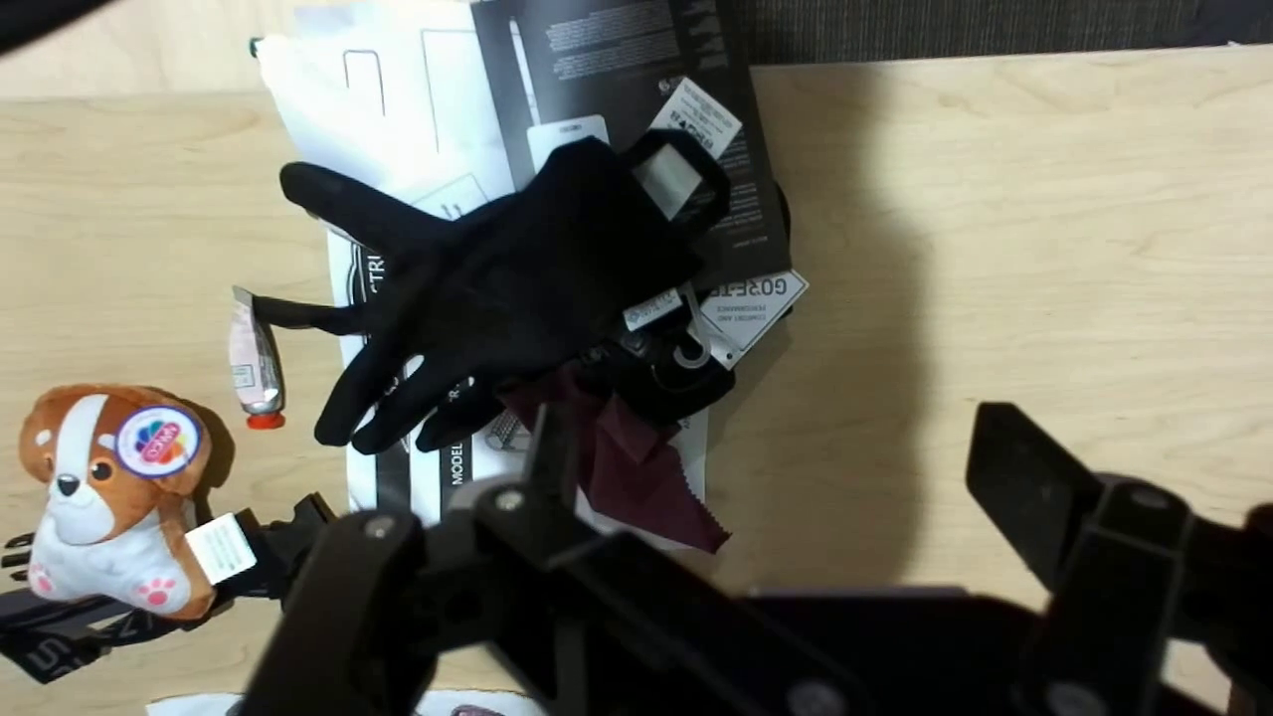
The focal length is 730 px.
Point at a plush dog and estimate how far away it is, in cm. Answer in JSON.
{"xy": [119, 503], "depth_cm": 37.5}
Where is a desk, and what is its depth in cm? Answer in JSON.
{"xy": [1044, 249], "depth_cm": 39.2}
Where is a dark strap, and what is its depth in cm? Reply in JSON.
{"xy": [60, 650], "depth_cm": 44.4}
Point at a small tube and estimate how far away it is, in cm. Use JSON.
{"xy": [256, 358], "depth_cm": 39.8}
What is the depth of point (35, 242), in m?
0.395
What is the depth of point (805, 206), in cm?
38.5
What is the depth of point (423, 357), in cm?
40.7
